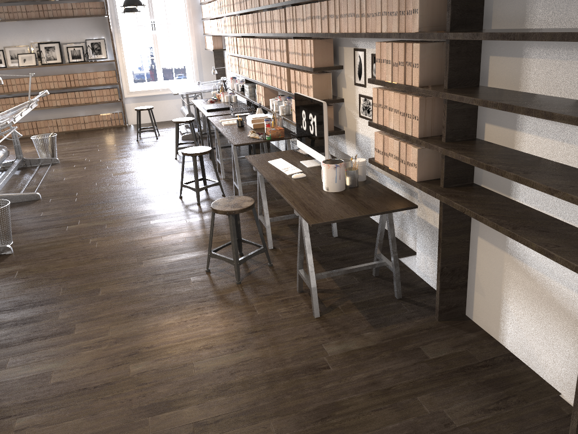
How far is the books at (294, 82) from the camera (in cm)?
476.2
